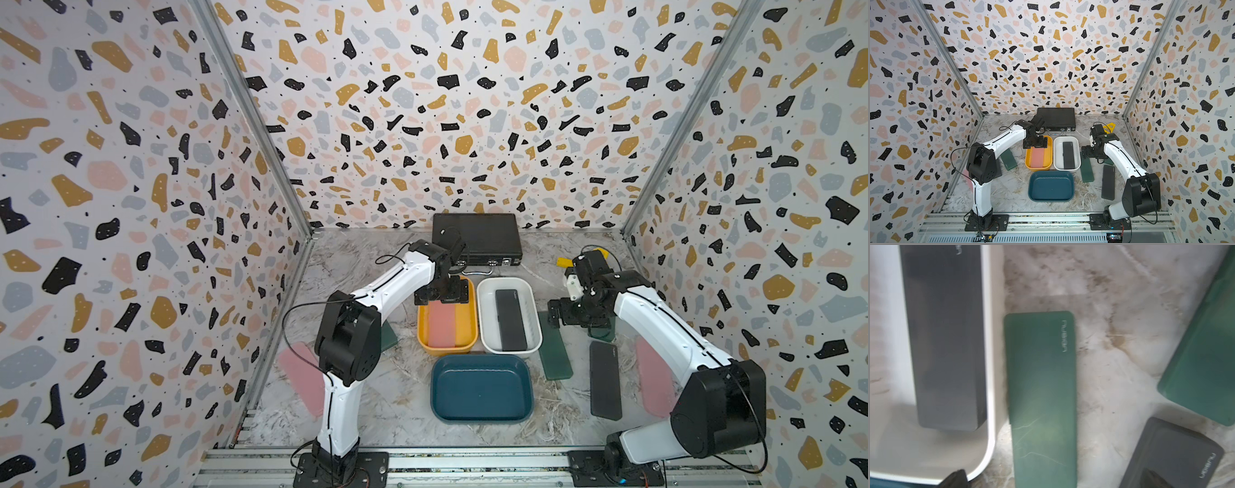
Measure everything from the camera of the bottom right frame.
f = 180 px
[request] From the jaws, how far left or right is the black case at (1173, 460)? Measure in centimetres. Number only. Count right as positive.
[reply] 11.9
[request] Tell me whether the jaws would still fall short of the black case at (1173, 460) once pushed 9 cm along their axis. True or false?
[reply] false
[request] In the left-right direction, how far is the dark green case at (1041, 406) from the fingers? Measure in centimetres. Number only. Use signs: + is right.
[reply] -1.5
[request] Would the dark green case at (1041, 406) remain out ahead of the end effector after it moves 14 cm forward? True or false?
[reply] false
